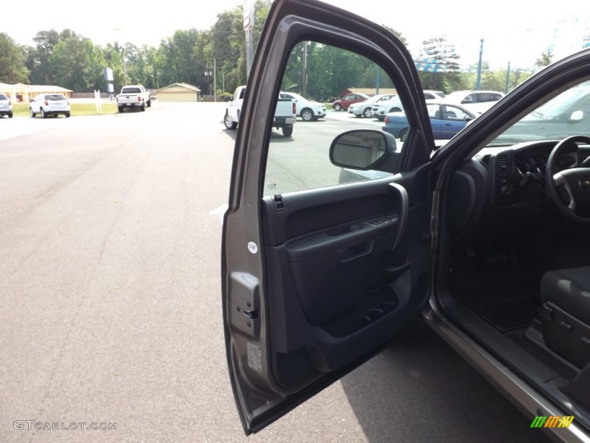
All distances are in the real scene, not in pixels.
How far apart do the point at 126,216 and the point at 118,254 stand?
5.22 feet

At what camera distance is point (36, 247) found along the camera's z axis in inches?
196

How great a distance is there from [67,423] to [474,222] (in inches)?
98.9

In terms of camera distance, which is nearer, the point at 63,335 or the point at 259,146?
the point at 259,146

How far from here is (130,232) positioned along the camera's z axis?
5.54 metres

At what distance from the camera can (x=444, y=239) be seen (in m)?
2.53

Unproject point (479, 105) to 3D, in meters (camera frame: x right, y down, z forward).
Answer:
(5.87, -3.70, 14.10)

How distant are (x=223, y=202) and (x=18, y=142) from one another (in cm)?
1176

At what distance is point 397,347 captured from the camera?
9.99 ft

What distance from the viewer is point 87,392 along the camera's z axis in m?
2.60

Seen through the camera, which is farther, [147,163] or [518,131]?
[147,163]

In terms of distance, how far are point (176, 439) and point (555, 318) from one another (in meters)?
1.98

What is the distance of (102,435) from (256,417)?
1.00 meters

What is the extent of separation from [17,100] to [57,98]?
4590 cm

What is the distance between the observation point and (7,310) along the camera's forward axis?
140 inches

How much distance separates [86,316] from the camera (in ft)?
11.4

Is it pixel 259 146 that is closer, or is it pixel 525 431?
pixel 259 146

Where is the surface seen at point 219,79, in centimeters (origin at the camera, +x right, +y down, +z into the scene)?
(-585, -1097, 3419)

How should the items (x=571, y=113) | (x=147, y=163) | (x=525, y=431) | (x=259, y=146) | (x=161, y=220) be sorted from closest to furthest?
(x=259, y=146) → (x=525, y=431) → (x=571, y=113) → (x=161, y=220) → (x=147, y=163)

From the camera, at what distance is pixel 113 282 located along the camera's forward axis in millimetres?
4090

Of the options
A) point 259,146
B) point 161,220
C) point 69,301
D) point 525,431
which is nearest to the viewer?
point 259,146

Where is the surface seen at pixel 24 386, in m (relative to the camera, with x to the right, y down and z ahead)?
(-1.62, 0.98, 2.65)

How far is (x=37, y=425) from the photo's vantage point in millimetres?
2342
